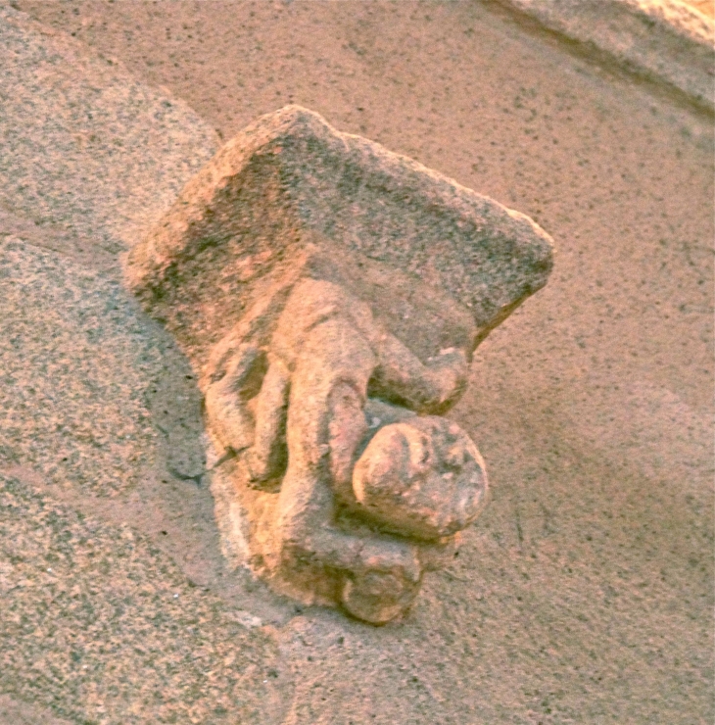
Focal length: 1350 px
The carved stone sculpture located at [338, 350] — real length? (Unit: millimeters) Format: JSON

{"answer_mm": 428}

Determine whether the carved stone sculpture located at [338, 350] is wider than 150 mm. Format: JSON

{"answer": true}

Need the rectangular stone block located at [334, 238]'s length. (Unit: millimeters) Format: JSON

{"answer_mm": 352}

